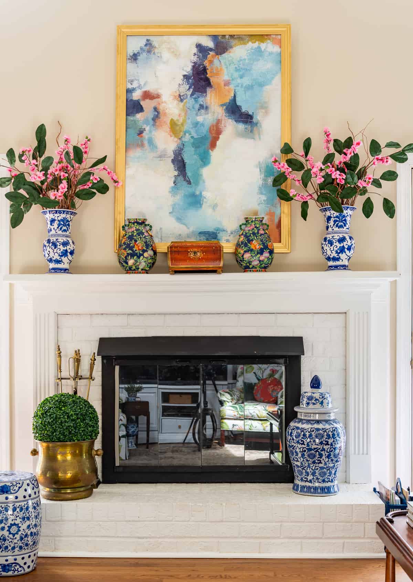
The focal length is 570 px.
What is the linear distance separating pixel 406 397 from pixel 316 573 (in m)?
1.11

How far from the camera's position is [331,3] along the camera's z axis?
3254 mm

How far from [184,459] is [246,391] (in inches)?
19.9

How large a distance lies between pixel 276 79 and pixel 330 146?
49cm

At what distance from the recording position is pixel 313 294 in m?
3.15

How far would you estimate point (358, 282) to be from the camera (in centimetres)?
306

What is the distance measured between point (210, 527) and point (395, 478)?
1.11 meters

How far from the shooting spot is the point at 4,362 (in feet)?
10.6

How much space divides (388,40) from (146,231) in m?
1.76

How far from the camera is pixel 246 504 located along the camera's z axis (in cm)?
278

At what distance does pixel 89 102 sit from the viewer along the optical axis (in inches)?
129

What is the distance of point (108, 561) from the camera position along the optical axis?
8.88 ft

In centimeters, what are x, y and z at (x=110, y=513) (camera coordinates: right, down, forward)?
(-47, 109, 277)

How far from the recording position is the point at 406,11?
3244mm

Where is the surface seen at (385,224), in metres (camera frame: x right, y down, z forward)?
(1.02, -0.38, 3.23)

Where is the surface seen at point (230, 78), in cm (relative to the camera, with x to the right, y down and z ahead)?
(14, -121, 324)

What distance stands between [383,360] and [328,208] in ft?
3.01

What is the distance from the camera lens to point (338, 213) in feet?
10.0
